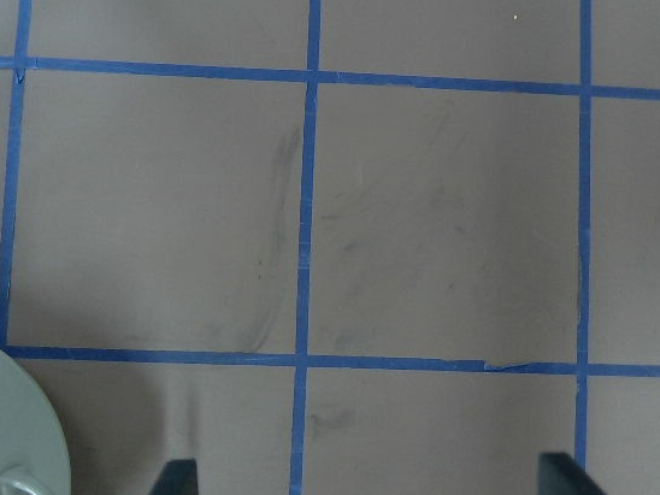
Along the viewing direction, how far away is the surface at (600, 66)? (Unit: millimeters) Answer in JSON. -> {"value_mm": 486}
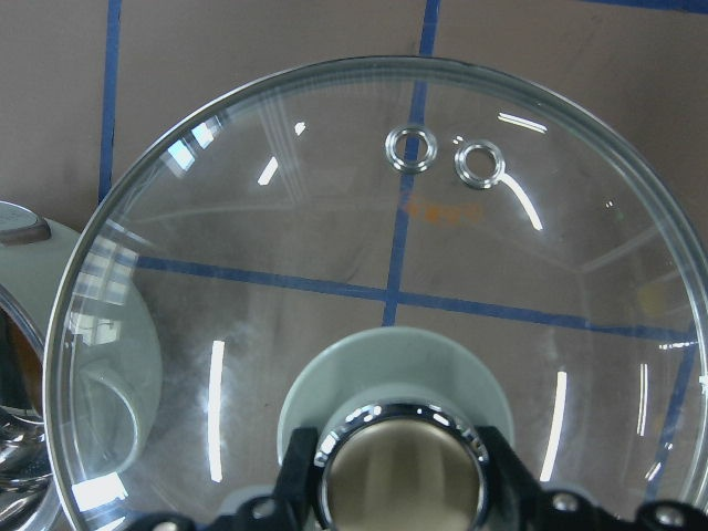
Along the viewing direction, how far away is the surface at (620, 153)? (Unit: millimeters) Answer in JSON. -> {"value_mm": 167}
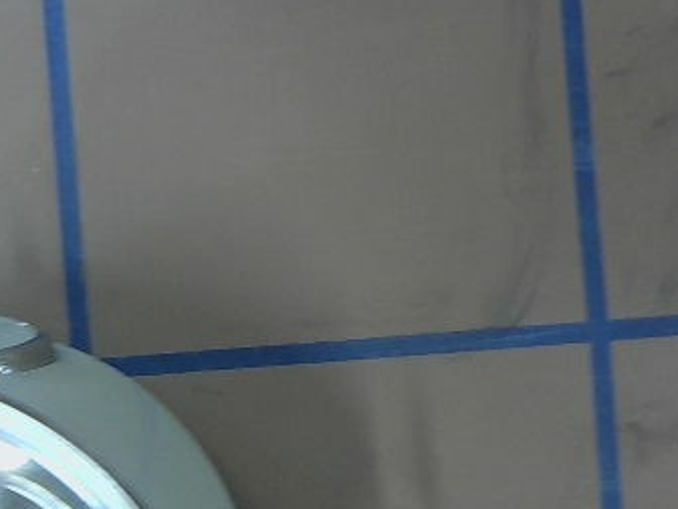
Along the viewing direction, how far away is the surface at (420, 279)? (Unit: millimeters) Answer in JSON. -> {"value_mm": 442}
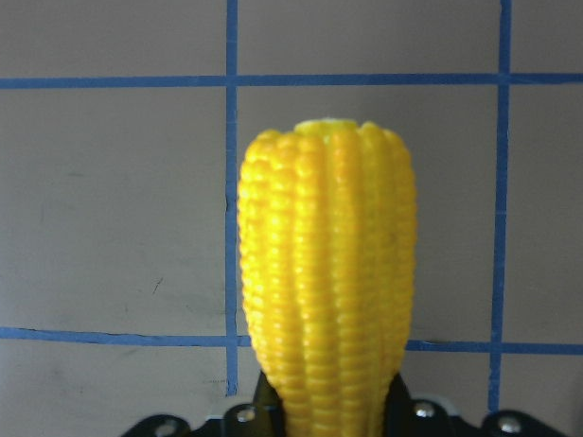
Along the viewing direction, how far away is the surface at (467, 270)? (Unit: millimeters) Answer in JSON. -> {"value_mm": 394}
